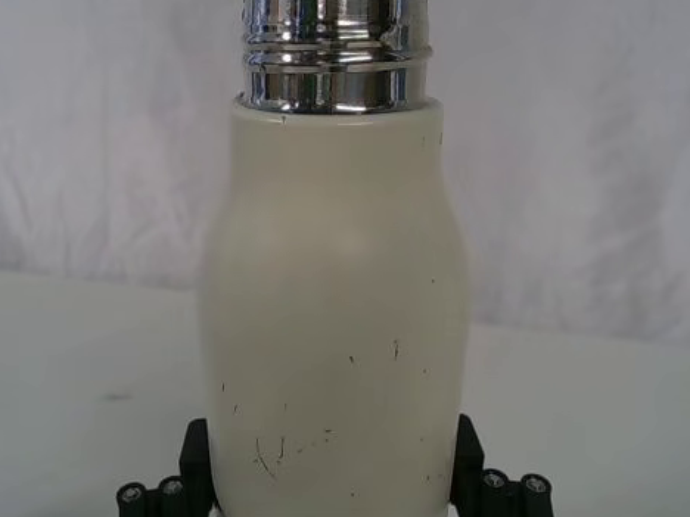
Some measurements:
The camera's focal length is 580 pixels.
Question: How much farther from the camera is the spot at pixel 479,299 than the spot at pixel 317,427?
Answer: 0.387 metres

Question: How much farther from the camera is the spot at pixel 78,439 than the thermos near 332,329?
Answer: 0.212 metres

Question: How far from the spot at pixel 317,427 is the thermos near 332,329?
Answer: 0.024 metres

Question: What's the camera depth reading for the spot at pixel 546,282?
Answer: 0.494 metres

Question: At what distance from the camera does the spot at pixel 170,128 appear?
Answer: 0.527 metres

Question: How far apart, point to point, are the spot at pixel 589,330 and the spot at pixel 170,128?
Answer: 0.409 metres

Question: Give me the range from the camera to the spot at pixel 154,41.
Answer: 0.504 metres

